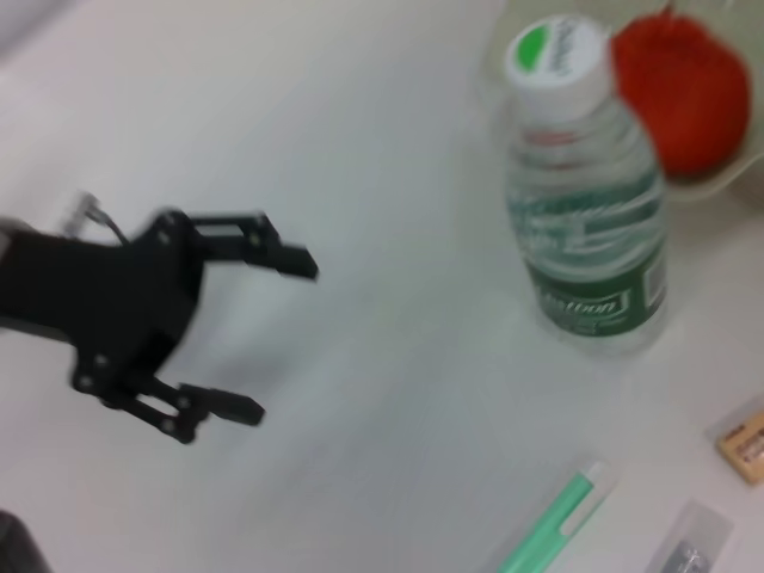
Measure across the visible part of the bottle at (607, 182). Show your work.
Actual span ~ 5.6 cm
Edges: (508, 184), (662, 181)
Apparent span = sqrt((662 - 508)**2 + (184 - 181)**2) = 154 px
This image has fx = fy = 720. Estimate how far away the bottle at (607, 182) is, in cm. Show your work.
Depth = focal length * actual span / apparent span = 720 * 5.6 / 154 = 26.2 cm
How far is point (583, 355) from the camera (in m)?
0.357
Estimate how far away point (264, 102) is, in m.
0.543
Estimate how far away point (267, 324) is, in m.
0.432
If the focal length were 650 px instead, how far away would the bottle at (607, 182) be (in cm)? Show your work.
Depth = focal length * actual span / apparent span = 650 * 5.6 / 154 = 23.6 cm
